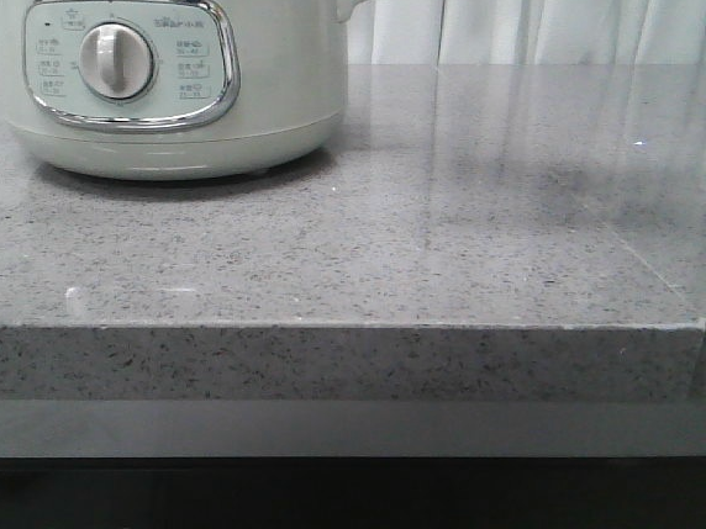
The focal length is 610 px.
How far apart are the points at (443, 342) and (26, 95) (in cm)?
28.6
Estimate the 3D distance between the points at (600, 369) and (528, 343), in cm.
3.4
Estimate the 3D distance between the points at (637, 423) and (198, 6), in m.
0.308
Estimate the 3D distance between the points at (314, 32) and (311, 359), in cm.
21.4
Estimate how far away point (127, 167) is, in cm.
35.7
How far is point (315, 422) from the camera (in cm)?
29.4
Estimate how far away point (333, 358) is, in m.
0.256
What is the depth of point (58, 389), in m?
0.263
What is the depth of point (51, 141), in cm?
36.6
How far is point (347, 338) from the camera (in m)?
0.252
